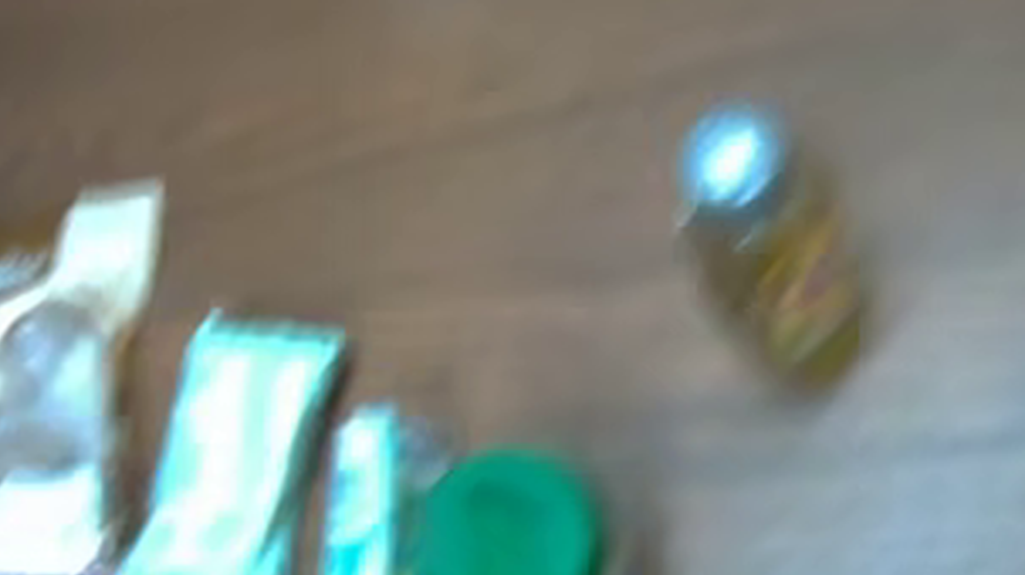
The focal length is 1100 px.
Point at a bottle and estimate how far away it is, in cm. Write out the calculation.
Pixel: (759, 228)
Opposite edges: (702, 272), (842, 220)
Size in pixels = √((842 - 702)² + (272 - 220)²) = 149 px
Real size ≈ 4.9 cm
Depth = focal length × real size / size in pixels = 1100 × 4.9 / 149 = 36.2 cm
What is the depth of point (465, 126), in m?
0.55
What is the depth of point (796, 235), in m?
0.35
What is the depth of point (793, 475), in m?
0.44
